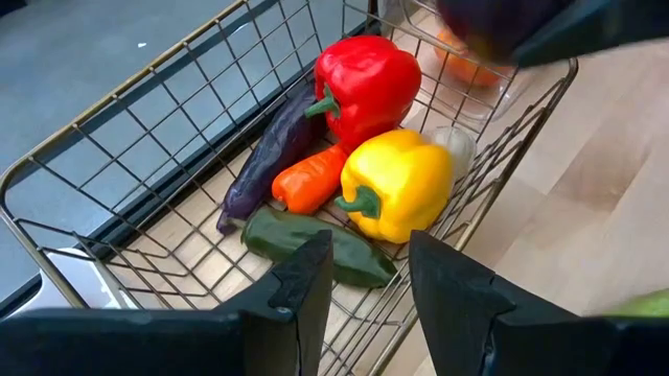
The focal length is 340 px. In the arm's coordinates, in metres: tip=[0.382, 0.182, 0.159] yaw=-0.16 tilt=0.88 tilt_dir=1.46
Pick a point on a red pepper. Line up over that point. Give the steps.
Red pepper: pixel (366, 86)
Where the gripper would land: (363, 328)
Offset right in the picture ≈ 0.006 m
Offset up in the picture ≈ 0.150 m
Picture right, in the arm's axes = (cos(yaw), sin(yaw)) = (cos(-0.16), sin(-0.16)) = (0.987, -0.159)
Picture up, in the arm's axes = (-sin(yaw), cos(yaw)) = (0.159, 0.987)
Move = offset right × picture right + offset up × picture up = 0.006 × (0.987, -0.159) + 0.150 × (0.159, 0.987) = (0.030, 0.147) m
New position = tip + move = (0.382, 0.182) + (0.030, 0.147) = (0.412, 0.329) m
Distance to move = √(0.030² + 0.147²) = 0.150 m
Lined up to begin with (within 0.02 m)? 0.150 ≥ 0.02, so no
